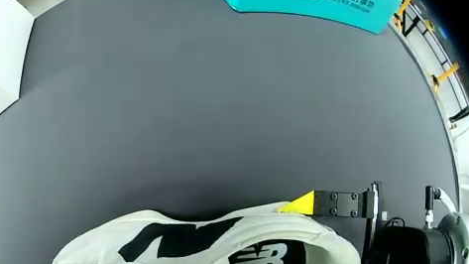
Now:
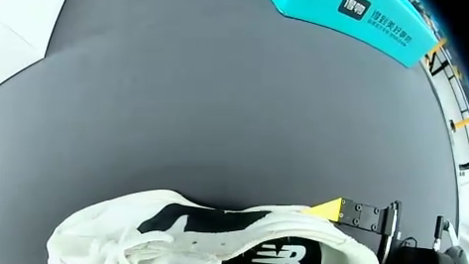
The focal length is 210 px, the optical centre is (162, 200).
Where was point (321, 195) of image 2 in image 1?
[305, 183]
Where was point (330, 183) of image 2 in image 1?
[312, 169]
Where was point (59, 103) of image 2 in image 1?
[41, 140]
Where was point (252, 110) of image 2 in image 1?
[220, 113]
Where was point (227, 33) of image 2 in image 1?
[186, 40]
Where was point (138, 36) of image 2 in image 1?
[102, 61]
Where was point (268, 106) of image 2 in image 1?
[235, 106]
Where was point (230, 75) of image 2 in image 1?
[194, 83]
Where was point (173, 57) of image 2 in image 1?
[137, 76]
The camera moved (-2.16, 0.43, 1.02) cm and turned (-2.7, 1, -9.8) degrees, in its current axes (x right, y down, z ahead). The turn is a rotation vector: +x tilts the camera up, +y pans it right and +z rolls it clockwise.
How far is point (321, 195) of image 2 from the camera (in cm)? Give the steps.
In image 1: (305, 183)
Lens distortion: too large to triangulate
Depth ≈ 18.6 cm
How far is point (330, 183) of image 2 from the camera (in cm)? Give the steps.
In image 1: (312, 169)
Lens distortion: too large to triangulate
Depth ≈ 18.4 cm
